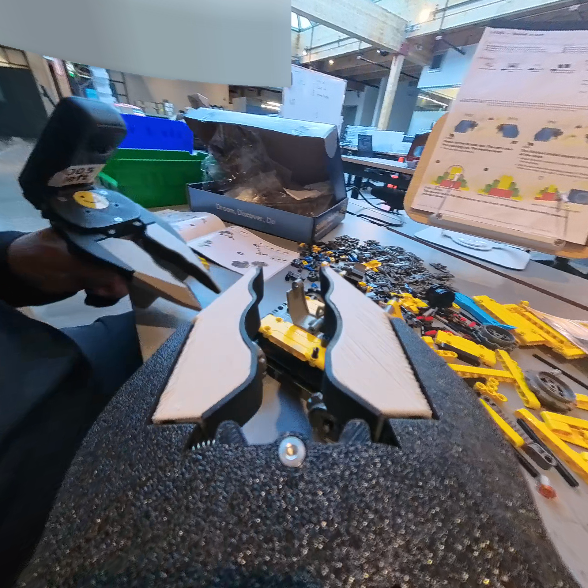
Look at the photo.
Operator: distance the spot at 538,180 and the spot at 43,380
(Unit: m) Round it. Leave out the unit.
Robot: 0.73
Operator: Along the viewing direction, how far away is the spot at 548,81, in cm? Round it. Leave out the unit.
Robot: 46
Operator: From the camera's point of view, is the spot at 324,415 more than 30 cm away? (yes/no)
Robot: no
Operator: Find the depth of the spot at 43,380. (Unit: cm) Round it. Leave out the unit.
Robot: 18
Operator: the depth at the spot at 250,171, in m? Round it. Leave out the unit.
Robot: 0.55
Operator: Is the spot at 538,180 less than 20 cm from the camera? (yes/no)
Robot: no
